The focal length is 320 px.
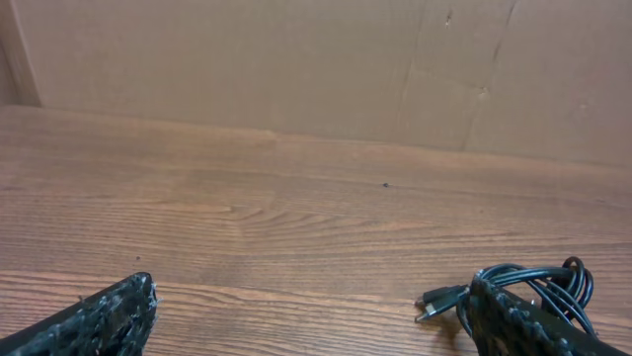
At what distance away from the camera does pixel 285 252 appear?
341 mm

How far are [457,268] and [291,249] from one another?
0.18 meters

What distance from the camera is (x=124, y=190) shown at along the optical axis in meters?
0.41

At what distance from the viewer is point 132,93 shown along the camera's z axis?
0.59 meters

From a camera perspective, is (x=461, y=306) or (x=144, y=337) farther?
(x=461, y=306)

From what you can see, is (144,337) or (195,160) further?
(195,160)

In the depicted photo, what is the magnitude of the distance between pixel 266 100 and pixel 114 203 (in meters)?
0.31

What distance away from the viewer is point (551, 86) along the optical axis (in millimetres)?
579

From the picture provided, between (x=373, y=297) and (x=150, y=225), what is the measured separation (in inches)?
9.87

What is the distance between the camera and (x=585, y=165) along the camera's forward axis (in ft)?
2.08

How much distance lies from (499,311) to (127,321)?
0.309 ft

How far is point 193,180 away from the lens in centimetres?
44.2

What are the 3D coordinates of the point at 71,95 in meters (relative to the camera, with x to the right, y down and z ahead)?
(-0.457, -0.154, 0.591)

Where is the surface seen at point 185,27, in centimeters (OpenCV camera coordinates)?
(-22.1, -25.3, 53.4)

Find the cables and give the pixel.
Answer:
[553,288]

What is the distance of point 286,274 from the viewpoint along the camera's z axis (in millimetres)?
316

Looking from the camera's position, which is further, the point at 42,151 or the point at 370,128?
the point at 370,128

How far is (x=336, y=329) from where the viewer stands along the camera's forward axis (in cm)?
26.9
